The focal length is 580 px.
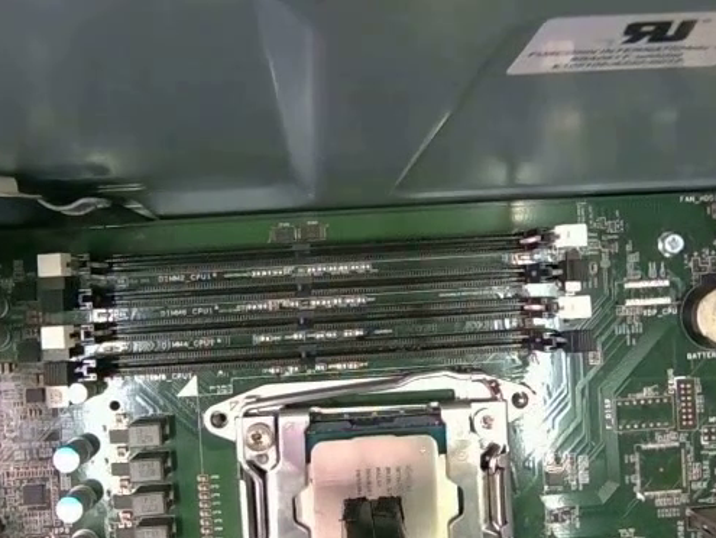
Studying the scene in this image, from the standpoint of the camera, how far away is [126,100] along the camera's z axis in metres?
0.087

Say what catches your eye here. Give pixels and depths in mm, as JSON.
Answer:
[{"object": "case wall", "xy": [311, 87], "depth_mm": 85}, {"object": "cpu", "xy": [375, 470], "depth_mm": 171}]

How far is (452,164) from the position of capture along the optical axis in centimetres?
13.7

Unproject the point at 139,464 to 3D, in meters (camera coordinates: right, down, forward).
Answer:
(-0.066, 0.059, 0.167)

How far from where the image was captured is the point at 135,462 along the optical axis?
0.547ft

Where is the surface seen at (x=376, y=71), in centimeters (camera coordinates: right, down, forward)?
(0.3, -2.7, 8.0)

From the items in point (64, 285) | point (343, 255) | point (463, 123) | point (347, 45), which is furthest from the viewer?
point (343, 255)

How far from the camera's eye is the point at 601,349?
18.6 cm

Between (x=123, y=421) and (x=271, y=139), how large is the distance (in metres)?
0.111

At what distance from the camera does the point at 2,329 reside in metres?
0.170

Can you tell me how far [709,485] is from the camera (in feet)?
0.612

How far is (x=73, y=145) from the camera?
4.29 inches

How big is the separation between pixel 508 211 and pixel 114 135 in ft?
0.399

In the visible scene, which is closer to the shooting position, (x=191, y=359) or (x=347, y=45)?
(x=347, y=45)

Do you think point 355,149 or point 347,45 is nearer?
point 347,45

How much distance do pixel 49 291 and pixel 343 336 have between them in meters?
0.086

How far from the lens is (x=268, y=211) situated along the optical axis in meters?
0.178

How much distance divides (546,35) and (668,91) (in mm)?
36
